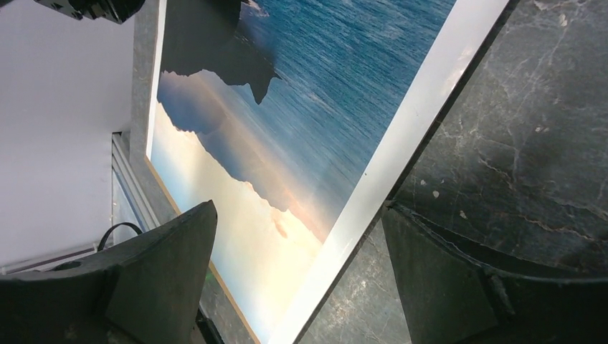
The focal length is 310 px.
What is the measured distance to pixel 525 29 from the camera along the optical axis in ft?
0.335

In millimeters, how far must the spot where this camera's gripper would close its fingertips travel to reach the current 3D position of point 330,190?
35

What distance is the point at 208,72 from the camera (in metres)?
0.258

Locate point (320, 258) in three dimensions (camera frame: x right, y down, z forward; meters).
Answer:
(0.011, 0.054, 0.195)

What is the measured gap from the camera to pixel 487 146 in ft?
0.381

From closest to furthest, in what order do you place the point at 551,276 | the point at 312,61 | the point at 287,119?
the point at 551,276 < the point at 312,61 < the point at 287,119

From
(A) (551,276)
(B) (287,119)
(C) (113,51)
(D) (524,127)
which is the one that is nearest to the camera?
(A) (551,276)

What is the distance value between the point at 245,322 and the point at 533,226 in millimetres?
252

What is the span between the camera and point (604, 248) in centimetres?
9.7

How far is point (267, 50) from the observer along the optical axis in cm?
19.9

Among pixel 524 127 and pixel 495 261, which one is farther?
pixel 524 127

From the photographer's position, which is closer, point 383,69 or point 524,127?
point 524,127

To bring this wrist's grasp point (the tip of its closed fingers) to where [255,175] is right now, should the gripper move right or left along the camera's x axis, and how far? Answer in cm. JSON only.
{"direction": "left", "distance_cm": 3.3}

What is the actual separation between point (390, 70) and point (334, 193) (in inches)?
2.85

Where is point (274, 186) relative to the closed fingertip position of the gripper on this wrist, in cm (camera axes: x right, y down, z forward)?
(-1.8, -0.7, 6.7)

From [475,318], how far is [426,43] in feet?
0.340

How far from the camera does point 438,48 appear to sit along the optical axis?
0.122 meters

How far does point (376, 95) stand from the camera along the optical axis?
147 millimetres

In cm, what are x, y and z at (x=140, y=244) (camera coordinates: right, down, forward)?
(-4.8, 2.1, 9.1)

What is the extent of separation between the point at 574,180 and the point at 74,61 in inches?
21.97

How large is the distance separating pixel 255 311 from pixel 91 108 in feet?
1.430

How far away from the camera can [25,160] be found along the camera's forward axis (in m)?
0.481

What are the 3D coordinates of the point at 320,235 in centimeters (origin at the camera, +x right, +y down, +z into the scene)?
(1.1, 3.9, 19.2)

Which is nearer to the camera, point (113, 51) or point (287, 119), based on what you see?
point (287, 119)

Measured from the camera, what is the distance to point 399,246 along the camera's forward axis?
0.126m

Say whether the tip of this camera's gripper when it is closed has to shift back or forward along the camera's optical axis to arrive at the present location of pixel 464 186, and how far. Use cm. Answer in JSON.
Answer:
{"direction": "back", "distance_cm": 2.5}

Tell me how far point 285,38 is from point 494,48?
0.375 feet
